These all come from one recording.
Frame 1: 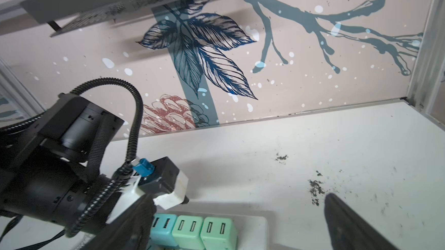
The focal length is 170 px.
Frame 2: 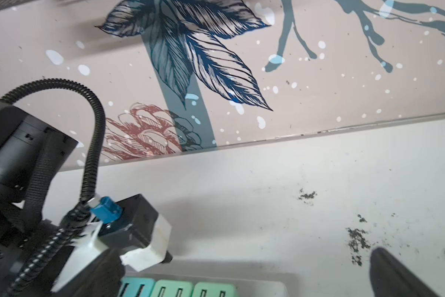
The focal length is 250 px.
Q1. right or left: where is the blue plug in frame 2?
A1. left

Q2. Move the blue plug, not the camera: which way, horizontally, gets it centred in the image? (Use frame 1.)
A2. right

